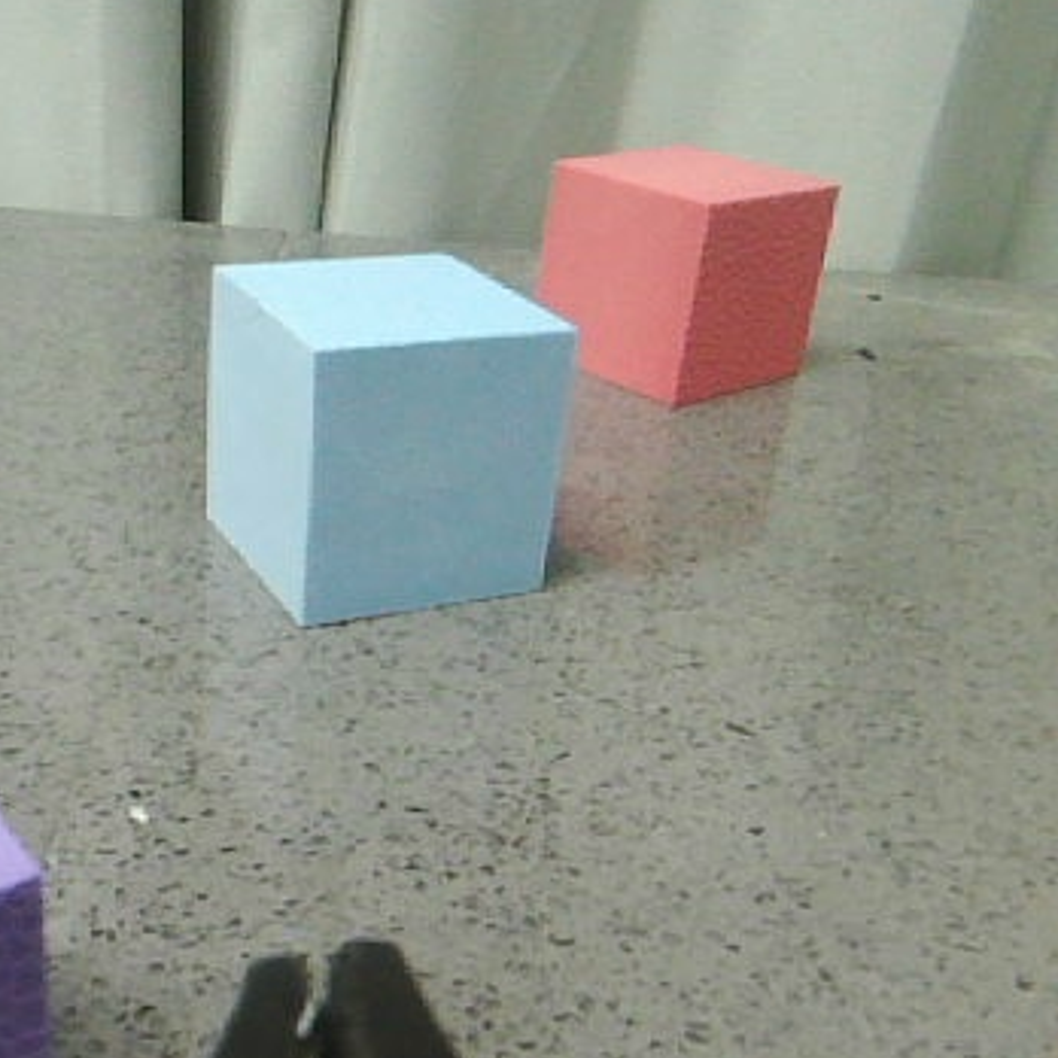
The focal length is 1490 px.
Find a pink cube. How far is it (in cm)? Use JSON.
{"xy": [679, 250], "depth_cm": 43.1}
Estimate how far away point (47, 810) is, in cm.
25.2
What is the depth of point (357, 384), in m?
0.296
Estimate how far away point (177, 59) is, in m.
0.597
